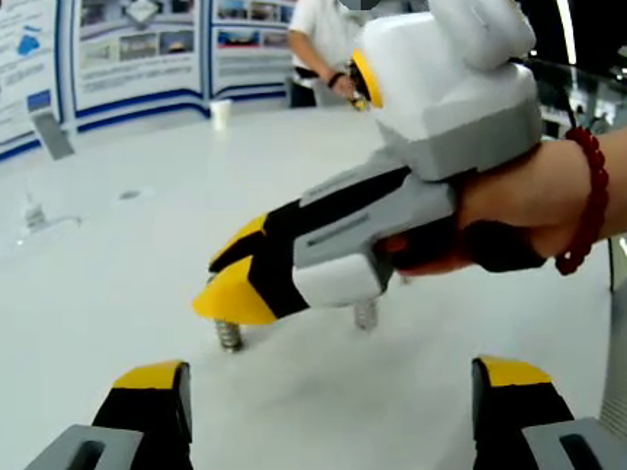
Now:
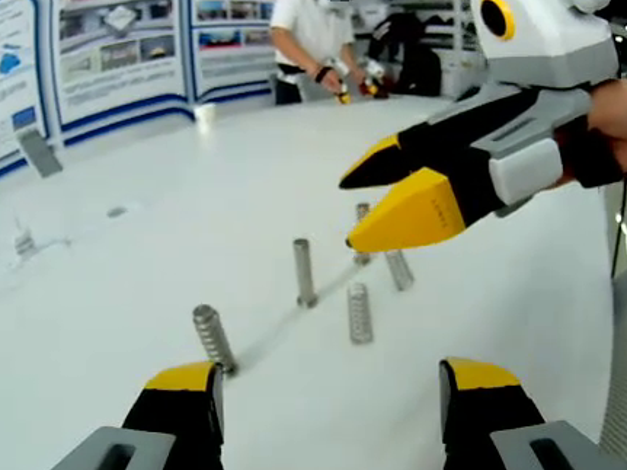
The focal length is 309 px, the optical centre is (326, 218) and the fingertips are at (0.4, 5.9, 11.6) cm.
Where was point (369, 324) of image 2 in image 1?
[374, 312]
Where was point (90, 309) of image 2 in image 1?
[93, 285]
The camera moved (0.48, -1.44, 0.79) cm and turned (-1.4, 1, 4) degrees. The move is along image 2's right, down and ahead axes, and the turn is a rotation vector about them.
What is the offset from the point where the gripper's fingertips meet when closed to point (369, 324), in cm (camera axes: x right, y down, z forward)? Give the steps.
In image 1: (374, 312)
Lens distortion: small
Without the rotation = (374, 312) rotated by (1.4, -1, -4) degrees = (374, 300)
Disparity in y = 300 − 324 = -24 px
Pixels from centre = 300 − 218 = 82 px
Depth = (focal length × move down − pixels from centre × move ahead) / disparity = (309 × (-1.44) − 82 × 0.79) / (-24) = (-444.96 − 64.78) / (-24) = -509.74 / (-24) = 21.2 cm
Right of the camera ≈ 3.1 cm
Down from the camera ≈ 7.6 cm
From the fingertips = (right, down, depth) − fingertips = (3.1, 7.6, 21.2) − (0.4, 5.9, 11.6) = (2.7, 1.7, 9.6) cm
If I closed now, would that point be between the fingertips? no
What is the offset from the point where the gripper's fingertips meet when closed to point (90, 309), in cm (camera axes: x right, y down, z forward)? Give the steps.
In image 1: (93, 285)
Lens distortion: too large to triangulate
Estimated depth ≈ 22.3 cm
Right of the camera ≈ -22.5 cm
Down from the camera ≈ 8.7 cm
From the fingertips = (right, down, depth) − fingertips = (-22.5, 8.7, 22.3) − (0.4, 5.9, 11.6) = (-22.9, 2.8, 10.7) cm
If I closed now, would that point be between the fingertips? no
